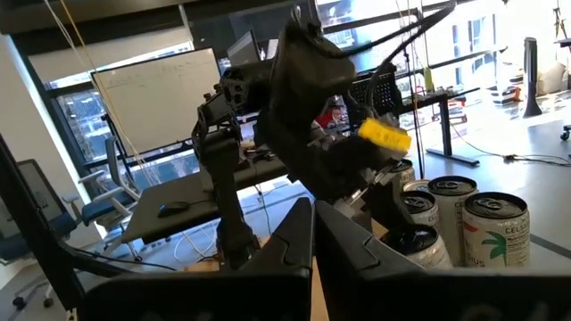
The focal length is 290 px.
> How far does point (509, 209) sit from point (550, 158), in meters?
My estimate is 3.155 meters.
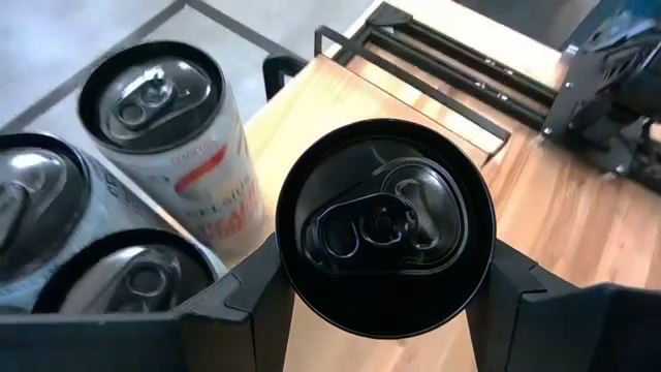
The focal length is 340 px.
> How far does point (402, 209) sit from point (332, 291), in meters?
My estimate is 0.028 meters.
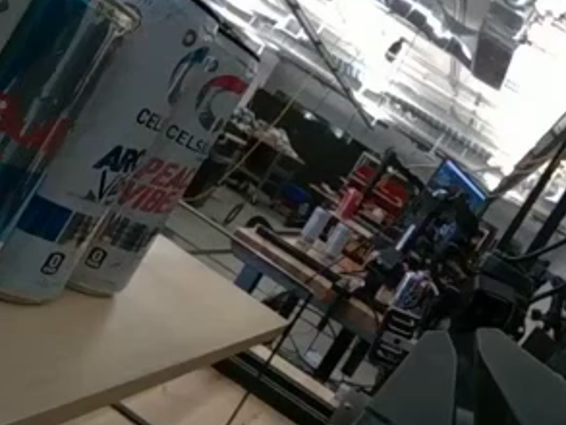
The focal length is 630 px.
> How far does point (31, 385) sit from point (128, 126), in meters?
My estimate is 0.114 meters.
